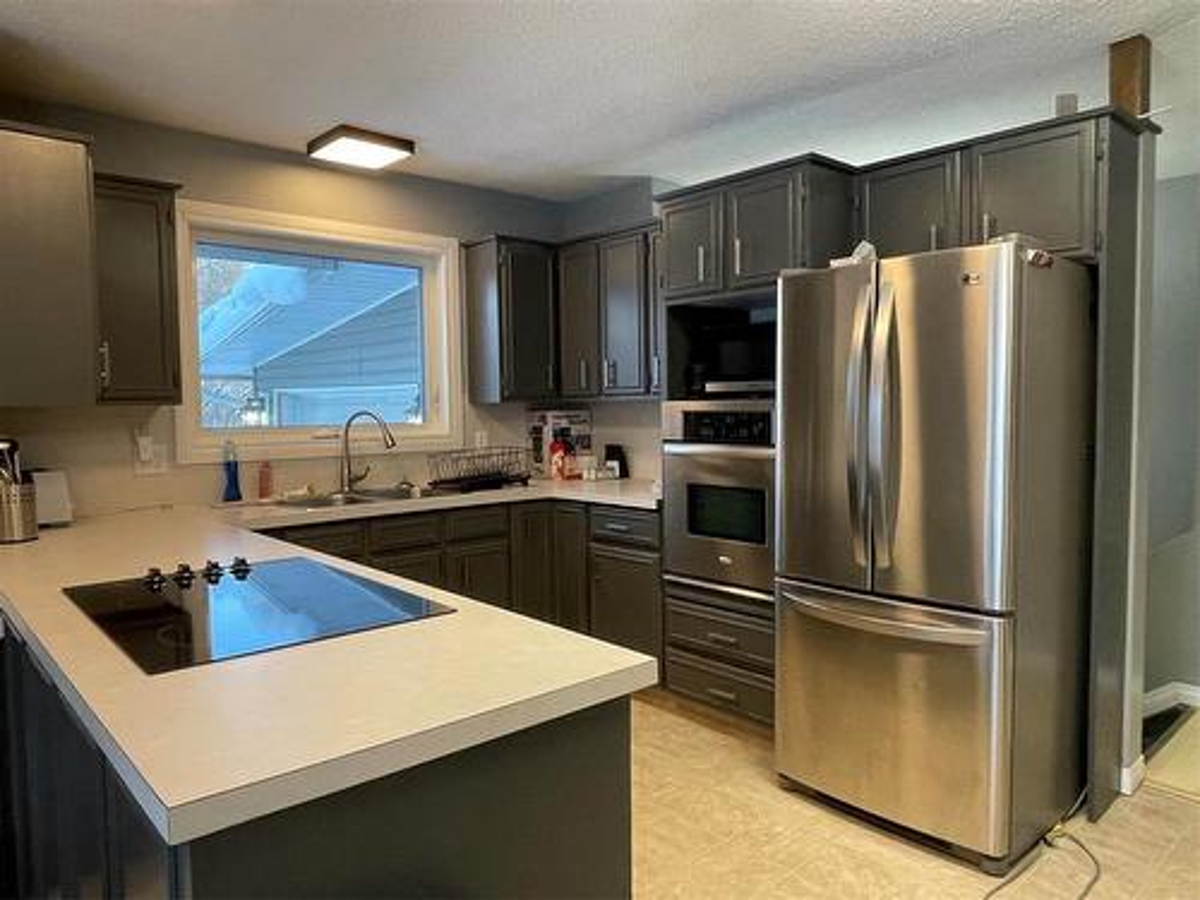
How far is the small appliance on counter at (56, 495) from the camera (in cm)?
283.2
